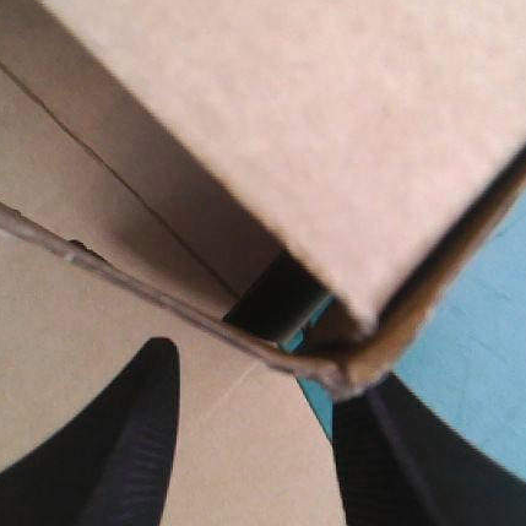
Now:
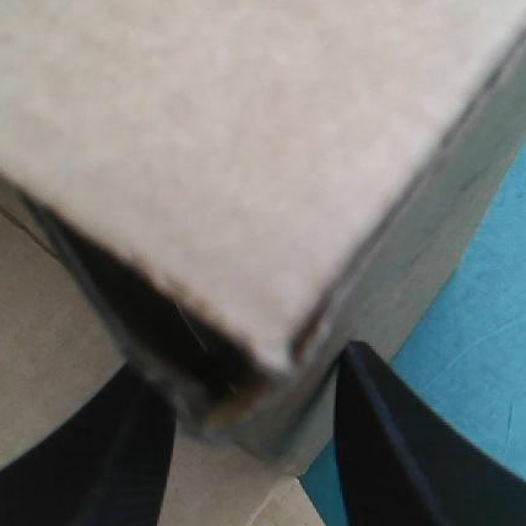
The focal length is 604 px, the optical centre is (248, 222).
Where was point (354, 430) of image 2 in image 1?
on the gripper
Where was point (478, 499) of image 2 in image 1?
on the gripper
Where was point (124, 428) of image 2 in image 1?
on the gripper
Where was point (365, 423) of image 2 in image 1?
on the gripper
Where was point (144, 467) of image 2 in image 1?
on the gripper
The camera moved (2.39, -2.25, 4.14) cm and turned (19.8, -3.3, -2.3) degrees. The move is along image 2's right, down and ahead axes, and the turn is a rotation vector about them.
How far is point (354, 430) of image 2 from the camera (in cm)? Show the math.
Match in image 1: it moves with the camera, so can't triangulate
Depth ~ 10.2 cm
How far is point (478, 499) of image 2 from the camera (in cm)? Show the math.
Match in image 1: it moves with the camera, so can't triangulate
Depth ~ 6.9 cm
